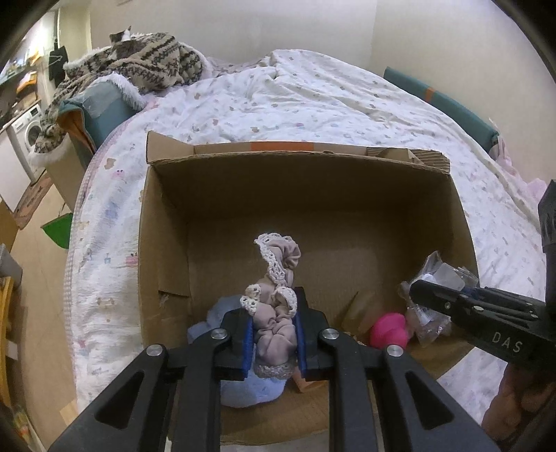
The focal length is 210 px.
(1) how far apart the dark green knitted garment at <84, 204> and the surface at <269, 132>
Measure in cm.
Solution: The camera can't see the dark green knitted garment from here.
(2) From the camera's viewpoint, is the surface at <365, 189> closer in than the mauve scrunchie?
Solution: Nope.
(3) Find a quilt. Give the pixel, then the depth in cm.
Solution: <313, 97>, 66.6 cm
